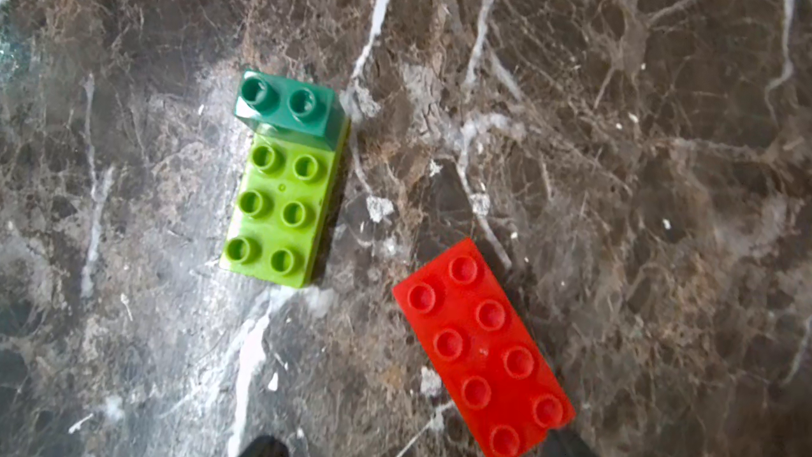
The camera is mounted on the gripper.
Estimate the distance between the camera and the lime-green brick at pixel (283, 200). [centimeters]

15.8 centimeters

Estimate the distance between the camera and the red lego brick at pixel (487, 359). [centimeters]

14.0 centimeters

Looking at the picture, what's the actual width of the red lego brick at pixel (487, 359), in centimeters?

3.1 centimeters

